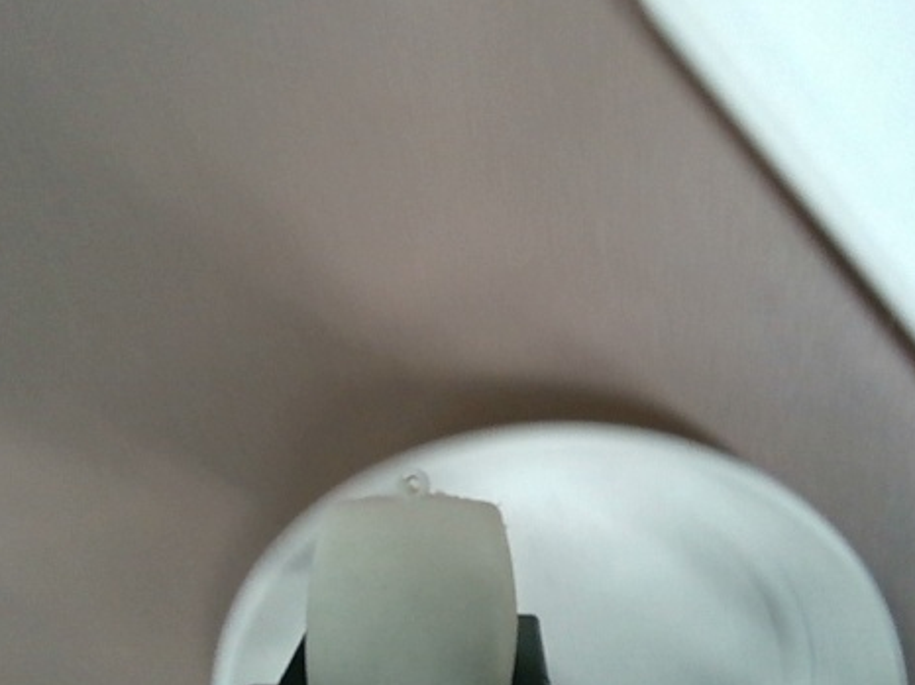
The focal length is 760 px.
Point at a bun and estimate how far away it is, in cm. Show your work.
Position in the image: (415, 656)
Edge pixels: (307, 673), (511, 673)
Size in pixels = 511 − 307 = 204 px
Physical size ≈ 3.3 cm
Depth = focal length × physical size ÷ size in pixels = 760 × 3.3 ÷ 204 = 12.3 cm
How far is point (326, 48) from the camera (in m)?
0.186
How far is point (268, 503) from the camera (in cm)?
22.6
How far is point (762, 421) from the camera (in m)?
0.213
